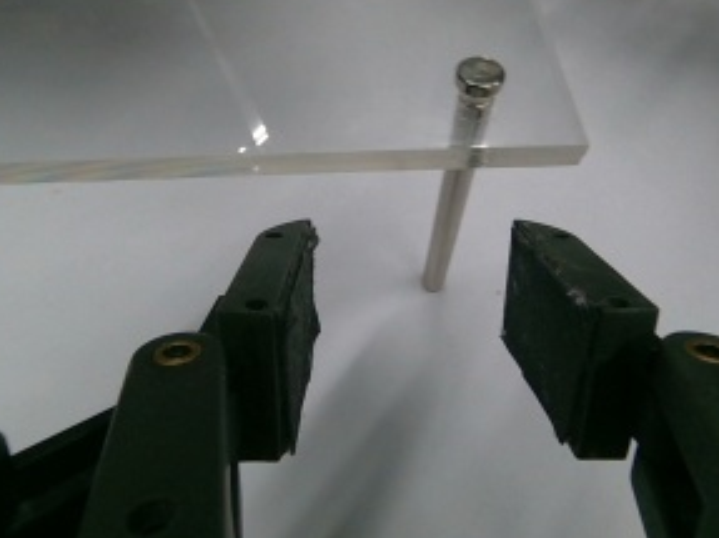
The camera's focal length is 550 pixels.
Prompt: ok so the spot at pixel (617, 311) and the spot at pixel (91, 141), which one is further away from the camera in this shot
Answer in a sentence.
Response: Between the spot at pixel (617, 311) and the spot at pixel (91, 141), the greater distance from the camera belongs to the spot at pixel (91, 141).

Prompt: How far does the camera sit from the spot at pixel (610, 379)? Answer in a sentence.
Response: The distance between the camera and the spot at pixel (610, 379) comes out to 0.072 metres.

Prompt: Give me the depth of the spot at pixel (38, 126). Answer in a sentence.
Response: Relative to the camera, the spot at pixel (38, 126) sits at a depth of 0.152 metres.

Prompt: what is distance between the spot at pixel (91, 141) and the spot at pixel (617, 311)
Answer in a sentence.
Response: Going straight from the spot at pixel (91, 141) to the spot at pixel (617, 311) covers 0.141 metres.

Prompt: Find the distance between the spot at pixel (422, 311) and the camera. Answer in a sentence.
Response: The spot at pixel (422, 311) sits 0.141 metres from the camera.

